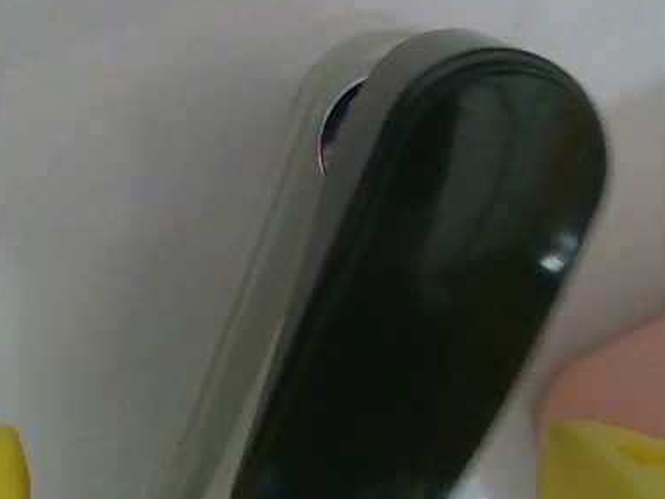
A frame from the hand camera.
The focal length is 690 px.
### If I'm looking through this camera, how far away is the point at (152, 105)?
121 mm

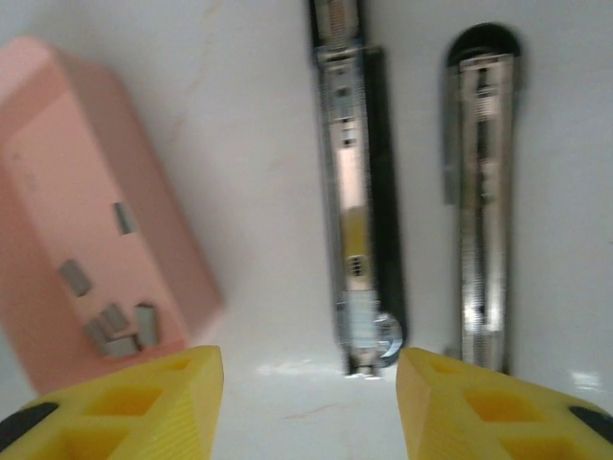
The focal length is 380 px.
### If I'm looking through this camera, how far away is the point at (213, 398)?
86 mm

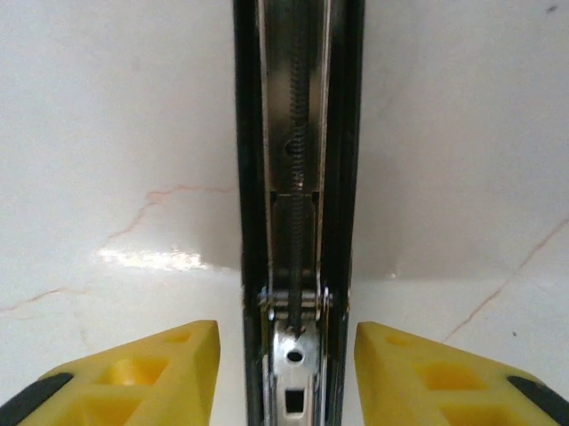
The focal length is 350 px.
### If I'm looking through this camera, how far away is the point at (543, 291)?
105 mm

